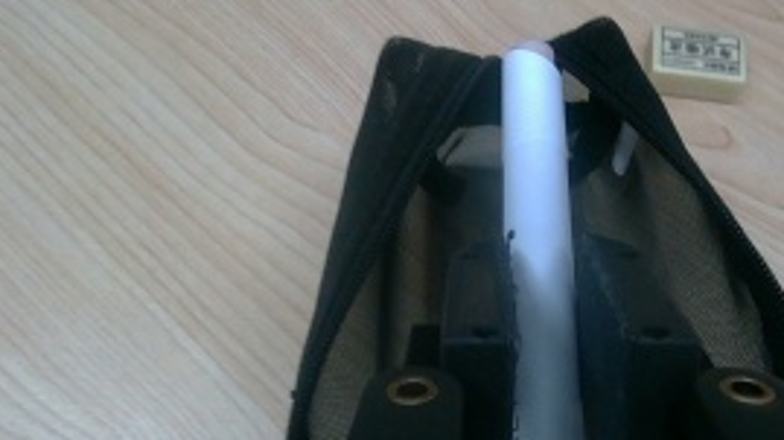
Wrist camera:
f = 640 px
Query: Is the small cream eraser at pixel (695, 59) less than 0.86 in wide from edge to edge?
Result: no
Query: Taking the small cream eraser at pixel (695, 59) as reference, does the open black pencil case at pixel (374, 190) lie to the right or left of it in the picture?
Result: left
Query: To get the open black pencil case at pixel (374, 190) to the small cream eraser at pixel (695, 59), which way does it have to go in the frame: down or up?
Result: up
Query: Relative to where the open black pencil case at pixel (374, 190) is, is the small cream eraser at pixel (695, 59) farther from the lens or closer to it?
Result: farther
